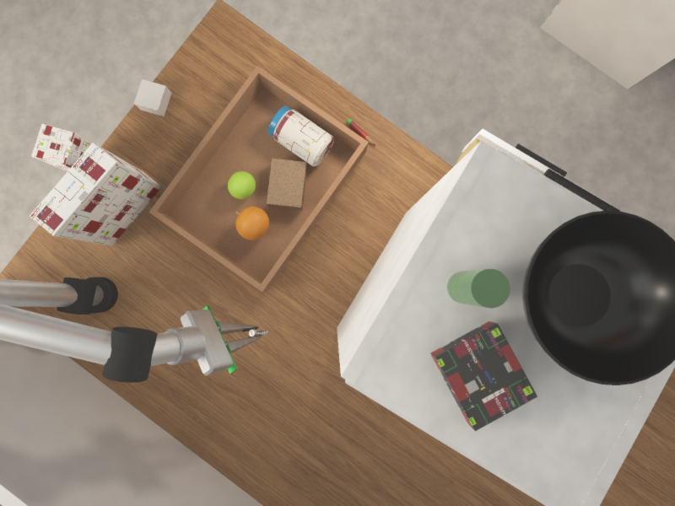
Which is more close to camera, the jar seen at (300, 136) or pixel (524, 413)?
A. the jar seen at (300, 136) B. pixel (524, 413)

B.

I'd like to know the distance between pixel (524, 413) and the box seen at (96, 198).
A. 17.0 inches B. 31.6 inches

B.

Is the box seen at (96, 198) further back in the scene than pixel (261, 186)?
A. No B. Yes

A.

I need to know which is nearer the camera, pixel (163, 10) or pixel (328, 131).
A. pixel (328, 131) B. pixel (163, 10)

A.

how far away is pixel (283, 264) from the camera in this shot
A. 83.3 inches B. 17.5 inches C. 38.2 inches

C.

